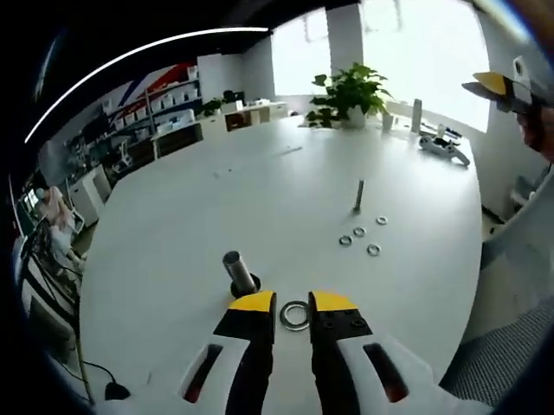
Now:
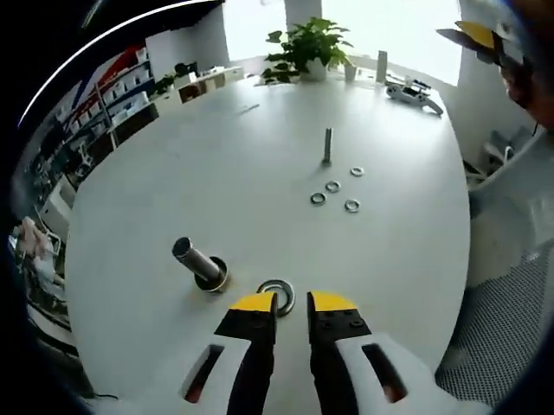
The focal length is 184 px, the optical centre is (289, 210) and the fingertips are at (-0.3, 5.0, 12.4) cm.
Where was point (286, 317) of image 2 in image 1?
[300, 332]
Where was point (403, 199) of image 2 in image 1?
[419, 247]
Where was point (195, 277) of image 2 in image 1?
[231, 286]
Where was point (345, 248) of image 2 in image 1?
[362, 283]
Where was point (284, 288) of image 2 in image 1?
[304, 308]
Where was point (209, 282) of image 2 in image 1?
[241, 292]
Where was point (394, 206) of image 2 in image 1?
[409, 253]
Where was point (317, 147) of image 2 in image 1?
[349, 195]
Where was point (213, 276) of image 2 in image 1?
[248, 288]
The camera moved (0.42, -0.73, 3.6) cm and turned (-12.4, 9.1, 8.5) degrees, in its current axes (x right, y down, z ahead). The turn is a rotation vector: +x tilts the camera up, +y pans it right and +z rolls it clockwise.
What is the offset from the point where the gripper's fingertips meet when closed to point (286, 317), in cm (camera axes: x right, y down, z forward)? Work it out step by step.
Match in image 1: (300, 332)
Lens distortion: too large to triangulate
Depth ≈ 13.8 cm
Right of the camera ≈ -0.2 cm
Down from the camera ≈ 9.2 cm
Offset = (right, down, depth) - fingertips = (-0.2, 9.2, 13.8) - (-0.3, 5.0, 12.4) = (0.1, 4.2, 1.4) cm
Between the fingers? no
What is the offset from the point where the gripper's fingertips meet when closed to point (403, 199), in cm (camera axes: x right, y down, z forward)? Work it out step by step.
Match in image 1: (419, 247)
Lens distortion: too large to triangulate
Depth ≈ 21.2 cm
Right of the camera ≈ 15.3 cm
Down from the camera ≈ -1.5 cm
Offset = (right, down, depth) - fingertips = (15.3, -1.5, 21.2) - (-0.3, 5.0, 12.4) = (15.6, -6.5, 8.8) cm
Between the fingers? no
